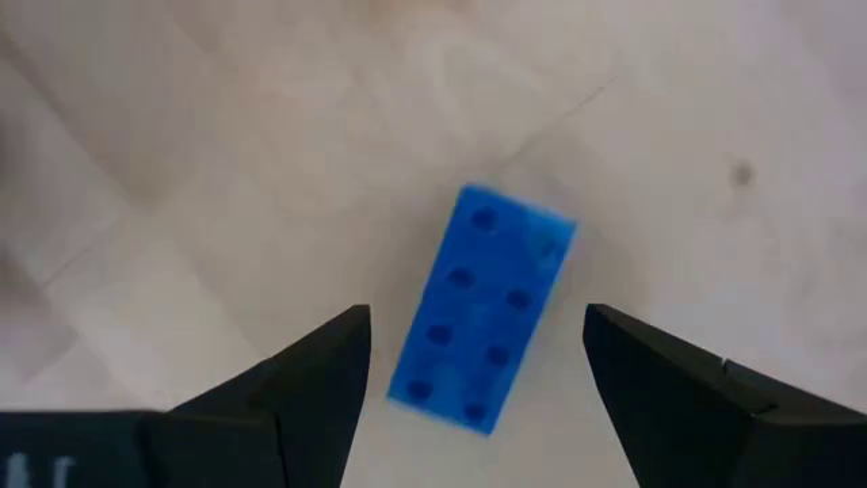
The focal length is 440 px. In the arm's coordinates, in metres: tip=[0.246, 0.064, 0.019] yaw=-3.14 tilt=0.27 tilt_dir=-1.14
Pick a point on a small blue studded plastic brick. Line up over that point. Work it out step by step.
Small blue studded plastic brick: pixel (507, 239)
Where the gripper would land: (478, 311)
Offset right in the picture ~ 0.008 m
Offset up in the picture ~ 0.020 m
Picture right, in the arm's axes = (cos(yaw), sin(yaw)) = (cos(-3.14), sin(-3.14)) = (-1.000, -0.002)
Picture up, in the arm's axes = (-sin(yaw), cos(yaw)) = (0.002, -1.000)
Move = offset right * picture right + offset up * picture up = 0.008 * (-1.000, -0.002) + 0.020 * (0.002, -1.000) = (-0.008, -0.020) m
Goal = tip + move = (0.246, 0.064) + (-0.008, -0.020) = (0.238, 0.044) m
Length of the move = sqrt((-0.008)**2 + (-0.020)**2) = 0.022 m
Lined up to begin with (within 0.02 m)? 0.022 >= 0.02, so no
